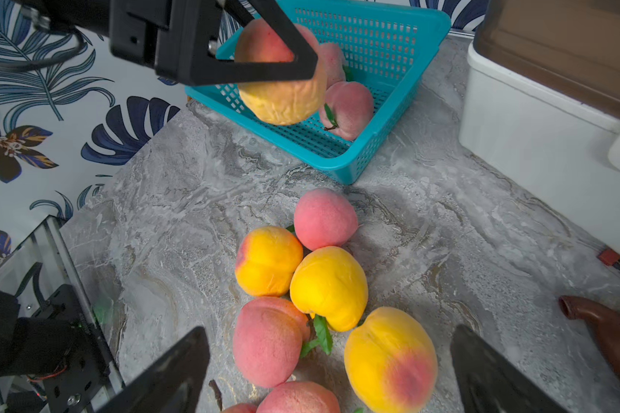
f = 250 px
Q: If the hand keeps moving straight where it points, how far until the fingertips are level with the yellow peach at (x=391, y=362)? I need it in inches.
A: That'd be 2.3 in.
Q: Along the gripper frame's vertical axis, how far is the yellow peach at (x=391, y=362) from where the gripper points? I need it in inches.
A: In the gripper frame, the vertical correction needed to align with the yellow peach at (x=391, y=362) is 4.2 in down.
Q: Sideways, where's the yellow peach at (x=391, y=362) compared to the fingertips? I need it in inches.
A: 1.8 in right to line up with the yellow peach at (x=391, y=362).
